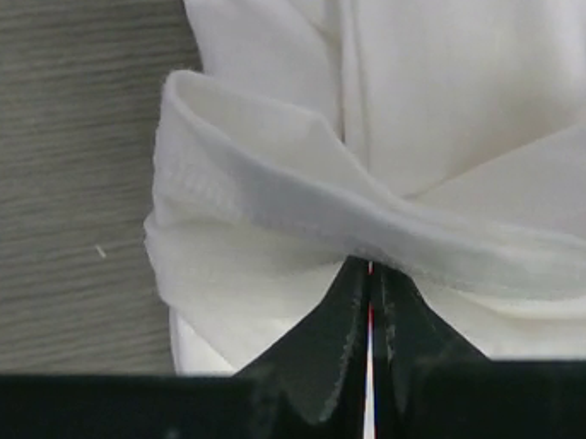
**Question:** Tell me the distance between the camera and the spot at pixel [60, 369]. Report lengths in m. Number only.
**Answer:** 0.20

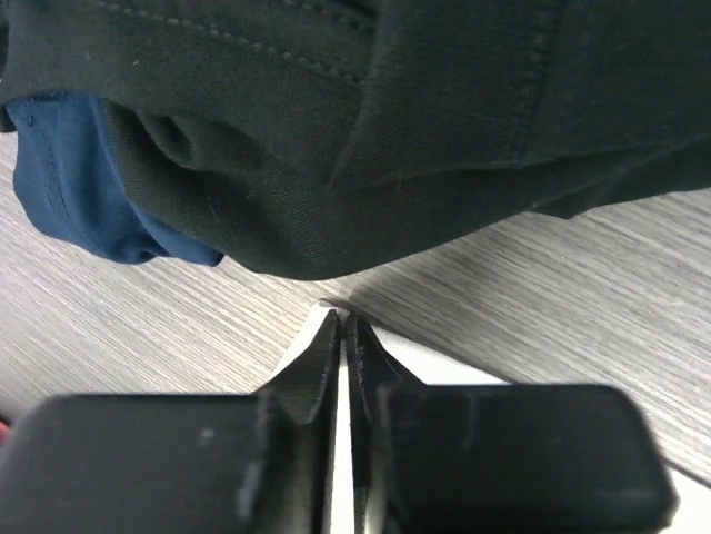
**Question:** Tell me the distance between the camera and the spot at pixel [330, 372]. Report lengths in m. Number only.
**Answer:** 0.09

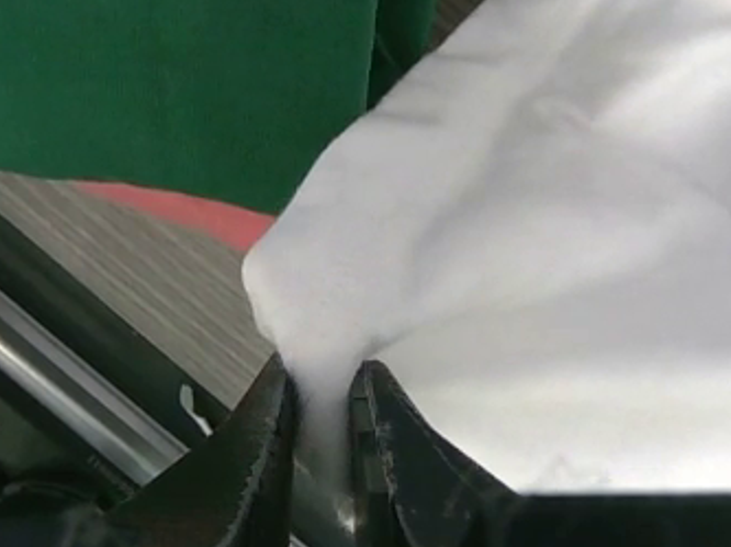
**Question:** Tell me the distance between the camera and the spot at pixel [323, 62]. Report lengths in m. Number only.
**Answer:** 0.16

